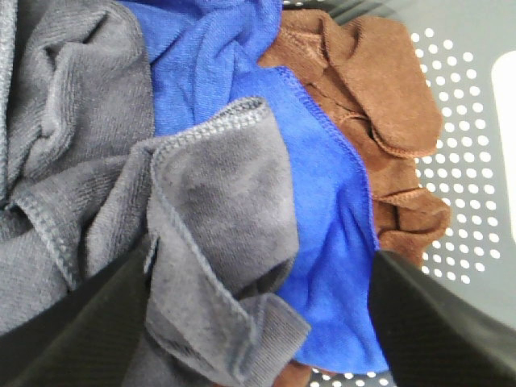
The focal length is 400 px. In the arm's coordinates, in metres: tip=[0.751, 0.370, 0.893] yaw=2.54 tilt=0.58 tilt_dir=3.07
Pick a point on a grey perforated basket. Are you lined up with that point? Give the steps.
Grey perforated basket: pixel (468, 80)
Going straight down, the gripper lands at: (182, 236)
Offset right in the image ≈ 0.176 m
Offset up in the image ≈ 0.082 m
Image right, in the arm's axes = (cos(yaw), sin(yaw)) = (cos(2.54), sin(2.54)) = (-0.824, 0.566)
Image up, in the arm's axes = (-sin(yaw), cos(yaw)) = (-0.566, -0.824)
Move = offset right × image right + offset up × image up = 0.176 × (-0.824, 0.566) + 0.082 × (-0.566, -0.824) = (-0.191, 0.032) m
New position = tip + move = (0.751, 0.370) + (-0.191, 0.032) = (0.560, 0.402) m
Length of the move = √((-0.191)² + 0.032²) = 0.194 m
Lined up (within 0.02 m)? 0.194 ≥ 0.02, so no
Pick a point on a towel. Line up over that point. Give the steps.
Towel: pixel (210, 201)
Going straight down, the gripper lands at: (182, 236)
Offset right in the image ≈ 0.013 m
Offset up in the image ≈ 0.014 m
Image right, in the arm's axes = (cos(yaw), sin(yaw)) = (cos(2.54), sin(2.54)) = (-0.824, 0.566)
Image up, in the arm's axes = (-sin(yaw), cos(yaw)) = (-0.566, -0.824)
Move = offset right × image right + offset up × image up = 0.013 × (-0.824, 0.566) + 0.014 × (-0.566, -0.824) = (-0.019, -0.004) m
New position = tip + move = (0.751, 0.370) + (-0.019, -0.004) = (0.732, 0.366) m
Length of the move = √((-0.019)² + (-0.004)²) = 0.019 m
Lined up before moving (within 0.02 m)? 0.019 < 0.02, so yes
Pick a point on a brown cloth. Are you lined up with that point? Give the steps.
Brown cloth: pixel (371, 88)
Going straight down, the gripper lands at: (182, 236)
Offset right in the image ≈ 0.132 m
Offset up in the image ≈ 0.077 m
Image right, in the arm's axes = (cos(yaw), sin(yaw)) = (cos(2.54), sin(2.54)) = (-0.824, 0.566)
Image up, in the arm's axes = (-sin(yaw), cos(yaw)) = (-0.566, -0.824)
Move = offset right × image right + offset up × image up = 0.132 × (-0.824, 0.566) + 0.077 × (-0.566, -0.824) = (-0.152, 0.011) m
New position = tip + move = (0.751, 0.370) + (-0.152, 0.011) = (0.599, 0.381) m
Length of the move = √((-0.152)² + 0.011²) = 0.152 m
Lined up (within 0.02 m)? 0.152 ≥ 0.02, so no
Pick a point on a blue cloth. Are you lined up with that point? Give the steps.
Blue cloth: pixel (322, 201)
Going straight down, the gripper lands at: (182, 236)
Offset right in the image ≈ 0.112 m
Offset up in the image ≈ 0.003 m
Image right, in the arm's axes = (cos(yaw), sin(yaw)) = (cos(2.54), sin(2.54)) = (-0.824, 0.566)
Image up, in the arm's axes = (-sin(yaw), cos(yaw)) = (-0.566, -0.824)
Move = offset right × image right + offset up × image up = 0.112 × (-0.824, 0.566) + 0.003 × (-0.566, -0.824) = (-0.094, 0.061) m
New position = tip + move = (0.751, 0.370) + (-0.094, 0.061) = (0.657, 0.431) m
Length of the move = √((-0.094)² + 0.061²) = 0.112 m
Lined up (within 0.02 m)? 0.112 ≥ 0.02, so no
